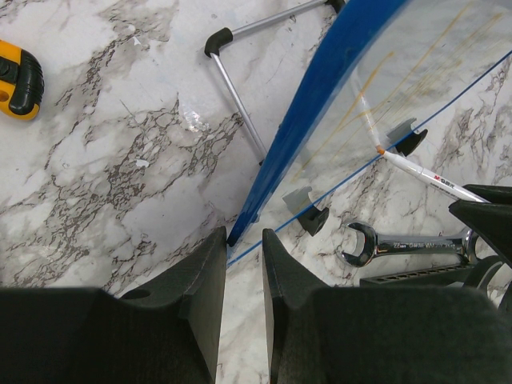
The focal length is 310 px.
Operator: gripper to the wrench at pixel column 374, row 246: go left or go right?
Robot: Confirmed: right.
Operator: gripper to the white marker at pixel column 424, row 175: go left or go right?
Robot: Confirmed: right.
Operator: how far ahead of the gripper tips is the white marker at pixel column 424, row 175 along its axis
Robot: 74 mm more.
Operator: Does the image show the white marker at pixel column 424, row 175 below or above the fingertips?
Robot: The white marker at pixel column 424, row 175 appears above the fingertips in the image.
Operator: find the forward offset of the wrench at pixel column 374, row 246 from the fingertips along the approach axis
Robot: Around 69 mm to go.
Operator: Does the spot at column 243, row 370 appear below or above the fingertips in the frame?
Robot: In the frame, the spot at column 243, row 370 is below the fingertips.
